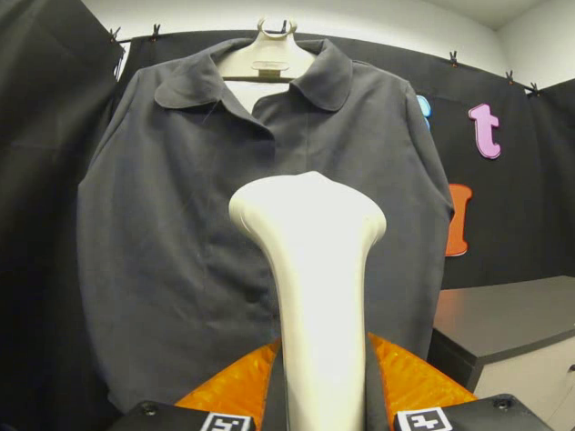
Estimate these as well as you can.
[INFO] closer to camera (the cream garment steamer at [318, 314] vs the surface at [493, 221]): the cream garment steamer at [318, 314]
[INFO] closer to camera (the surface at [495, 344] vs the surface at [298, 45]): the surface at [495, 344]
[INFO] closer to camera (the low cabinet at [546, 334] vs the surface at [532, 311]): the low cabinet at [546, 334]
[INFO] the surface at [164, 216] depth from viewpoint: 0.296 metres
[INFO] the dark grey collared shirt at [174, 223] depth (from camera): 0.299 metres
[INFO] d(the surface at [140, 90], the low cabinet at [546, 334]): 0.652 metres
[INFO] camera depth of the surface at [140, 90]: 0.315 metres
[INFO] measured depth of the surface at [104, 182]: 0.277 metres
